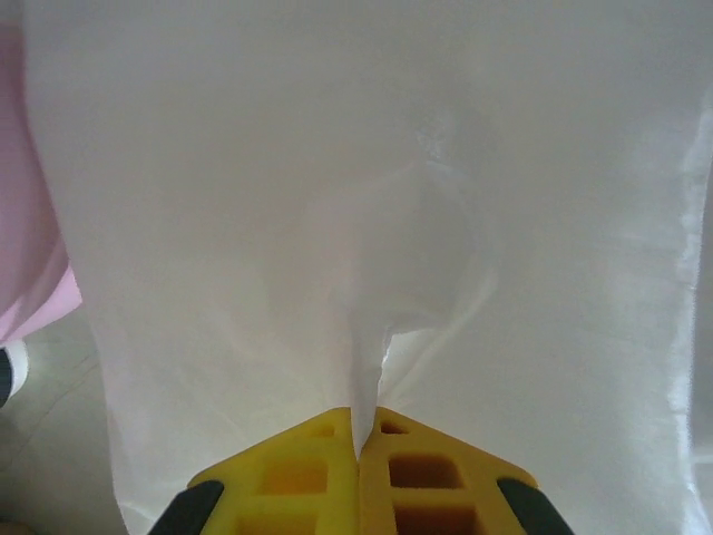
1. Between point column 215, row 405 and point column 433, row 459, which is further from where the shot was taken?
Point column 215, row 405
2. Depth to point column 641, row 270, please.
7.3 inches
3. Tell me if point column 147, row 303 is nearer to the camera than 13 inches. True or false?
True
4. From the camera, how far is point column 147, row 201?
7.8 inches
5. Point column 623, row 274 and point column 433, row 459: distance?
6.3 inches
